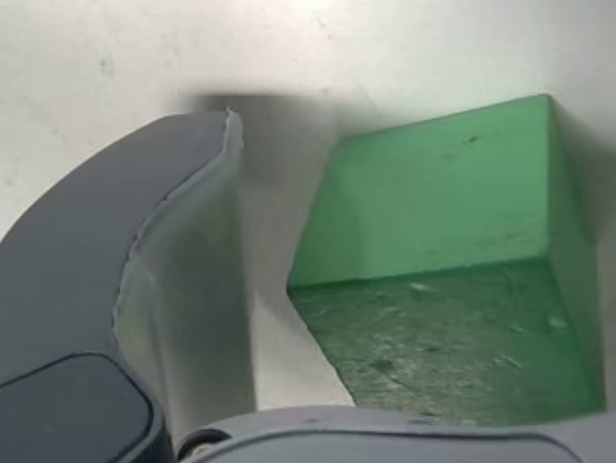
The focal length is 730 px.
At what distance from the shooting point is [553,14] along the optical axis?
117 millimetres

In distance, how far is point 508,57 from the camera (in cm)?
12.4

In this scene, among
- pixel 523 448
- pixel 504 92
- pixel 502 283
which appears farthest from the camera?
pixel 504 92

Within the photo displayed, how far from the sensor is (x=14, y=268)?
0.09 m

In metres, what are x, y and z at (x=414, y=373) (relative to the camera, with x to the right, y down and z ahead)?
(0.017, 0.023, 0.122)

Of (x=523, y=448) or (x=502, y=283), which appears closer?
(x=523, y=448)

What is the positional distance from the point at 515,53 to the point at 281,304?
0.09 m

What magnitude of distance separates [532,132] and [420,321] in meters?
0.04

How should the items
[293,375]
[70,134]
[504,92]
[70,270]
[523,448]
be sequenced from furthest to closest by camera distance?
[293,375] → [70,134] → [504,92] → [70,270] → [523,448]

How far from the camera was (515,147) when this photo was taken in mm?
118

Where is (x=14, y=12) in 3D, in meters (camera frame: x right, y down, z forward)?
(-0.059, -0.044, 0.139)

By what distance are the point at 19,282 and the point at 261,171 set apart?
77 mm

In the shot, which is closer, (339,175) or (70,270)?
(70,270)

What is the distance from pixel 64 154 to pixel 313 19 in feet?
0.23

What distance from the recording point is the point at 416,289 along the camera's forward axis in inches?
4.30

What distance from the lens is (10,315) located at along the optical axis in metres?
0.08

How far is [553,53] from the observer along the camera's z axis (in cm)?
12.2

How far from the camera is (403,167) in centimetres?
12.6

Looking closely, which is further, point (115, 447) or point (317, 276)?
point (317, 276)

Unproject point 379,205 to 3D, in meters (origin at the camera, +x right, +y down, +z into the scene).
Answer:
(0.011, -0.004, 0.121)

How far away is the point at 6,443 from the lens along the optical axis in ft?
0.22

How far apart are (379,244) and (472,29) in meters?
0.04

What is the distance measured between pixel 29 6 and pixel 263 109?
5.1 centimetres
